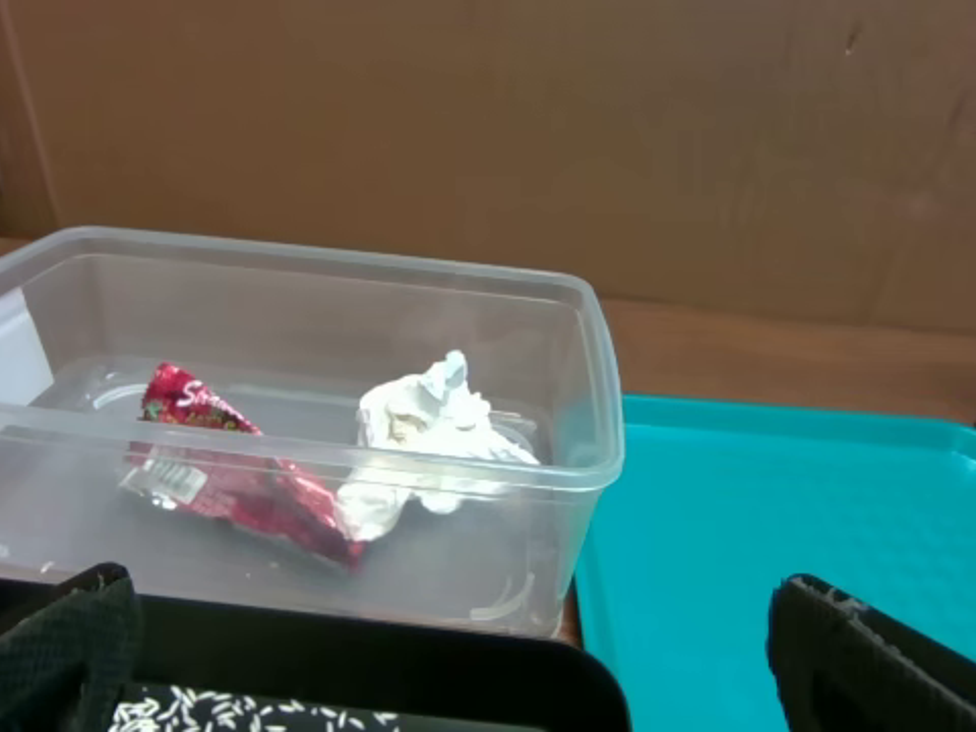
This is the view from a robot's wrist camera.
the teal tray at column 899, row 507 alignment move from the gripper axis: 26 centimeters to the right, then 17 centimeters down
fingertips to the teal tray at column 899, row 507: 39 centimeters
